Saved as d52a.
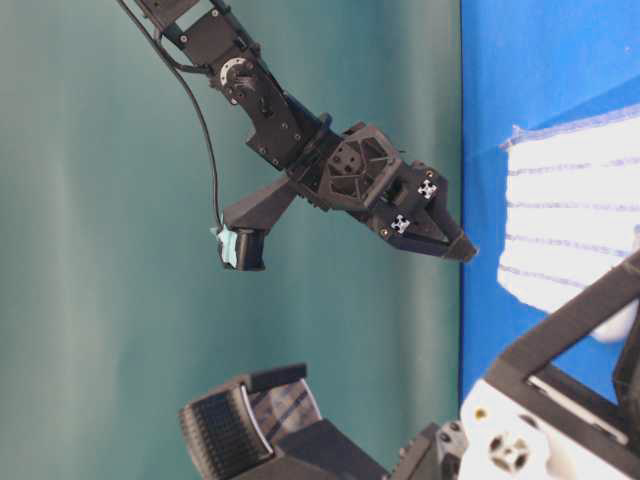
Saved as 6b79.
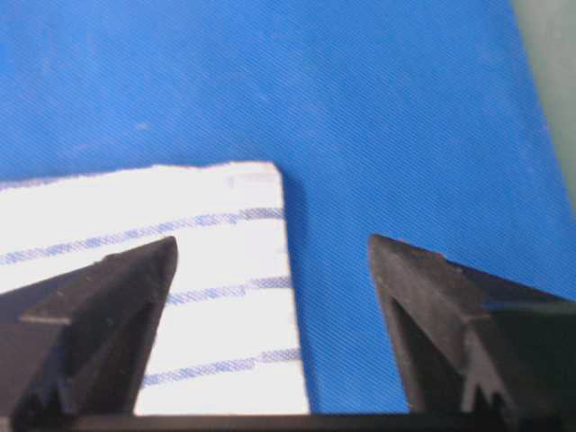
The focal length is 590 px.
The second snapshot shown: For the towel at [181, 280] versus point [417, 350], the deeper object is the towel at [181, 280].
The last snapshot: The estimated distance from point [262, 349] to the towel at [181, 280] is 4 cm.
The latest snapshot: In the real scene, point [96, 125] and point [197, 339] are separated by 9 cm, point to point.
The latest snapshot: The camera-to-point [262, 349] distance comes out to 23 cm.
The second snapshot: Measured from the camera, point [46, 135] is 23 cm away.
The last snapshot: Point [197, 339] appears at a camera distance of 22 cm.
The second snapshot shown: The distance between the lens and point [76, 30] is 24 cm.
